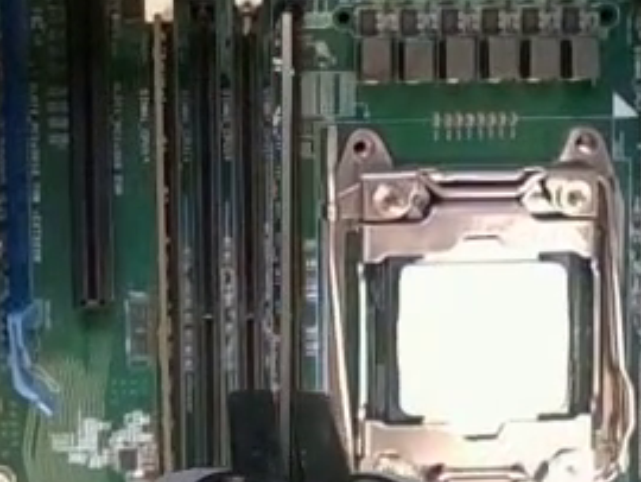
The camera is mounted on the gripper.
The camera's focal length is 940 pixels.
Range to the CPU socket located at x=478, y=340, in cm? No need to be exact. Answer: 24 centimeters
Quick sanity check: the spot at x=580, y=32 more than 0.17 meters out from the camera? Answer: Yes
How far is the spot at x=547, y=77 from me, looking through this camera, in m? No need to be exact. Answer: 0.23 meters
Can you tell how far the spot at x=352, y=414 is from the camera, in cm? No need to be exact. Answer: 24 centimeters
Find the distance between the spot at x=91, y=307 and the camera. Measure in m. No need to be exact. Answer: 0.23 meters
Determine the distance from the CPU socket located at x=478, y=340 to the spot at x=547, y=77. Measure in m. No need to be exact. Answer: 0.07 meters
